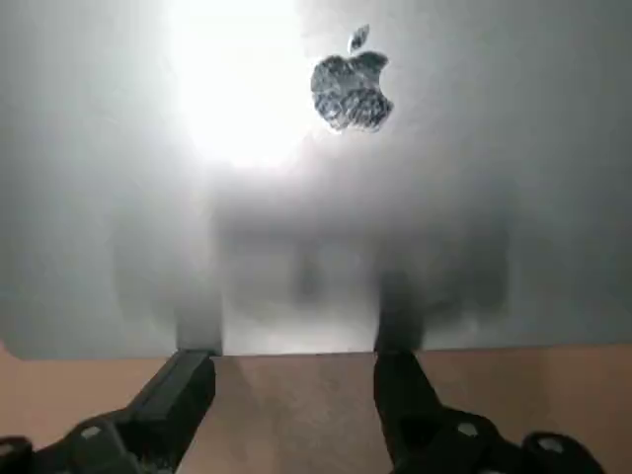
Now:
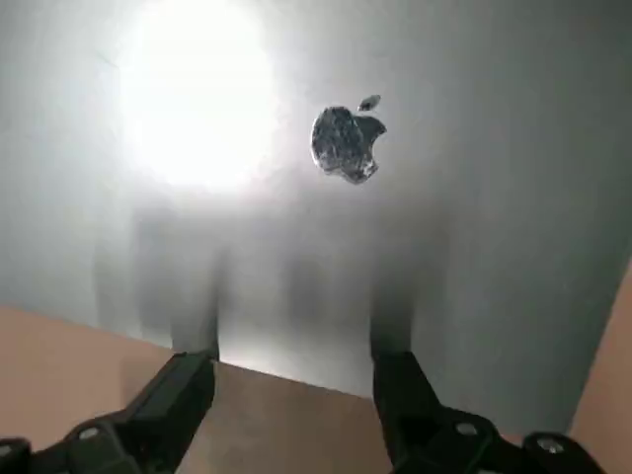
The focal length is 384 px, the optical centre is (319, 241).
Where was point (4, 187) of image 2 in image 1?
out of view
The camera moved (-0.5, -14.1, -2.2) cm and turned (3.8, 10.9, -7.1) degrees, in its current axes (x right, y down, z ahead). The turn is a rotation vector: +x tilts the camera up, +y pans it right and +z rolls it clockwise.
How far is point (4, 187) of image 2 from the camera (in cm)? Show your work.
Match in image 1: out of view, so can't triangulate
Estimated depth ~ 14.5 cm
